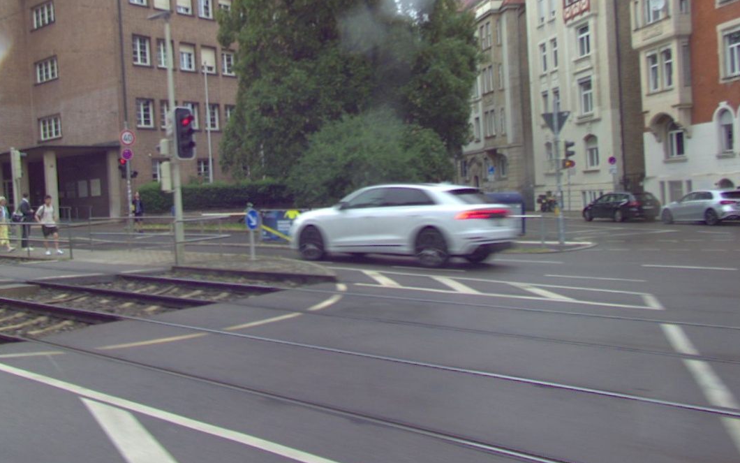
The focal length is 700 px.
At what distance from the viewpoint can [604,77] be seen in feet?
149

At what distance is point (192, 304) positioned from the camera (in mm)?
10048

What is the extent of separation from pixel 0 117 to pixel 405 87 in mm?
26710

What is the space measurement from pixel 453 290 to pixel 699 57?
32368 mm

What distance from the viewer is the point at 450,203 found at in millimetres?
13623

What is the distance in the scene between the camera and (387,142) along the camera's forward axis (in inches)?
897

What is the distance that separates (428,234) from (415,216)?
1.41 ft

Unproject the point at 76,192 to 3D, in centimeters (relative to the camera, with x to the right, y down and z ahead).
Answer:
(-1682, -215, 3787)

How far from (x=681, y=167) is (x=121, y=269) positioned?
3333 centimetres

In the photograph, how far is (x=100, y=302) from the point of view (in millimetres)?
10356

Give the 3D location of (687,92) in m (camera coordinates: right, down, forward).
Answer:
(15.53, -6.80, 38.04)

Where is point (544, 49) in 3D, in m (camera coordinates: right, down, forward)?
(12.33, -12.88, 53.11)

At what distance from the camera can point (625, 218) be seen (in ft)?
119

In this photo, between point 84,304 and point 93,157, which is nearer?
point 84,304

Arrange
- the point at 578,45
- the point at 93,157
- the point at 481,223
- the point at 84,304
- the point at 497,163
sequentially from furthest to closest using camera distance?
the point at 497,163
the point at 578,45
the point at 93,157
the point at 481,223
the point at 84,304

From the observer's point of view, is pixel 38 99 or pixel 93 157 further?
pixel 38 99

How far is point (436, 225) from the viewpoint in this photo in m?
13.7

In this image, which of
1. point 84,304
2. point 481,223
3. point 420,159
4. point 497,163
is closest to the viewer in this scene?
point 84,304

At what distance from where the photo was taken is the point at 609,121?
148 ft

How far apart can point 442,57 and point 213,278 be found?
53.6ft

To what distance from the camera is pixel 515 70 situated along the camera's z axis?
188ft

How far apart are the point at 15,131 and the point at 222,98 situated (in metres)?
12.8

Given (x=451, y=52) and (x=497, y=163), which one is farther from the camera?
(x=497, y=163)
